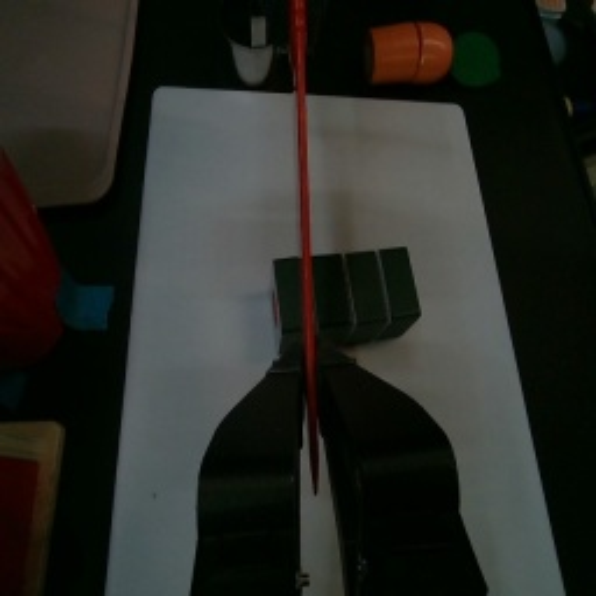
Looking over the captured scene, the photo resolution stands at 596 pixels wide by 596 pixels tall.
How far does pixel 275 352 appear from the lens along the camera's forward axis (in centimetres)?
23.8

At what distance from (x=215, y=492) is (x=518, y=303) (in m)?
0.267

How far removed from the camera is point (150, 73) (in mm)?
296

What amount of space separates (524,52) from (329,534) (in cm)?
37.3

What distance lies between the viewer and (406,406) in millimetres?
87

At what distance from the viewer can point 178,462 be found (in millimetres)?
213

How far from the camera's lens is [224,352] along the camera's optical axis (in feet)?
0.770

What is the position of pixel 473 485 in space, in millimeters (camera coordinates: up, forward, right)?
(-86, 224, 111)

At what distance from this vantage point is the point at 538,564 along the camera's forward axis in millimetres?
215

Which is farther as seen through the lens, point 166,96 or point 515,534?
point 166,96

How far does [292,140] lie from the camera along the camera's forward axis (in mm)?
288

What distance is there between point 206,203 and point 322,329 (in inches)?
4.72

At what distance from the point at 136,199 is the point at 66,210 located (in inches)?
1.89

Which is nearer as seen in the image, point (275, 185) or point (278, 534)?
point (278, 534)

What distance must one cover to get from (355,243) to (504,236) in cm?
12.1

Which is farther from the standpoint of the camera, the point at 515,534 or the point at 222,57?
the point at 222,57

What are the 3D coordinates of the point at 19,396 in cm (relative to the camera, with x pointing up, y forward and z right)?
(-4.2, 21.6, -17.0)

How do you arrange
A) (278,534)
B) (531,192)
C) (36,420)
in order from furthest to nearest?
(531,192) > (36,420) > (278,534)

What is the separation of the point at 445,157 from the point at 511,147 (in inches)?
2.48

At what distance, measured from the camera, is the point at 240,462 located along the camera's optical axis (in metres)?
0.073

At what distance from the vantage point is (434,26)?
29.8cm

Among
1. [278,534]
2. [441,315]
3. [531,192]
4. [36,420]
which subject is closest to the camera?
[278,534]

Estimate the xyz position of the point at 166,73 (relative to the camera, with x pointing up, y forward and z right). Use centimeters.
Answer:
(14.5, 29.7, -11.0)
